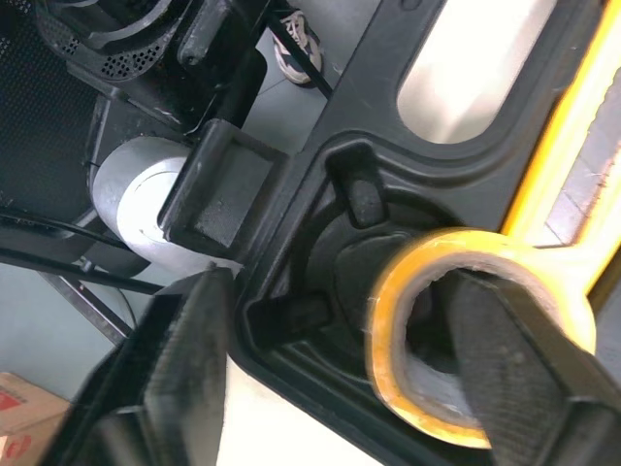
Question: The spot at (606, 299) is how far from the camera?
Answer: 93 mm

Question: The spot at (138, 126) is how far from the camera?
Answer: 278 mm

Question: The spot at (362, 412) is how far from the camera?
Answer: 97 mm

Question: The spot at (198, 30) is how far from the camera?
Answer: 238 mm

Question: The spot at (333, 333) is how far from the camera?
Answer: 109 mm

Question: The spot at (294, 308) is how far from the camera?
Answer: 109 mm

